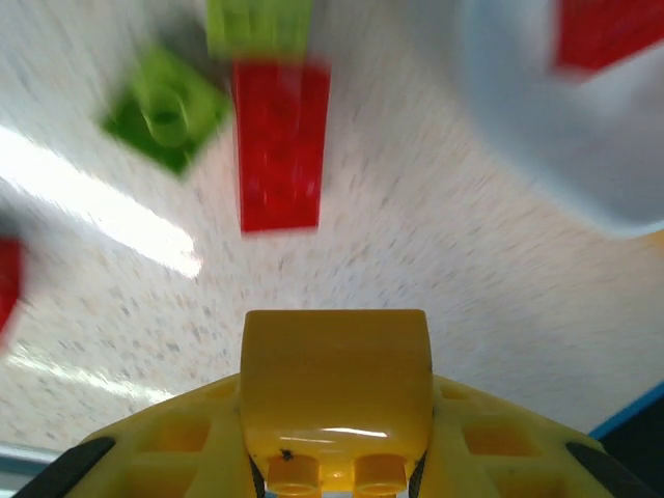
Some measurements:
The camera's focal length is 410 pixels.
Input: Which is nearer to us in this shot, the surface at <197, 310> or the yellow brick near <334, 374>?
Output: yellow brick near <334, 374>
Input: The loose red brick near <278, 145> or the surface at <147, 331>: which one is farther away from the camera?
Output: surface at <147, 331>
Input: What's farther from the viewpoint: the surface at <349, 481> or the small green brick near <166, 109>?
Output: small green brick near <166, 109>
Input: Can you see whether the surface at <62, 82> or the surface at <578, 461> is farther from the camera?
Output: surface at <62, 82>
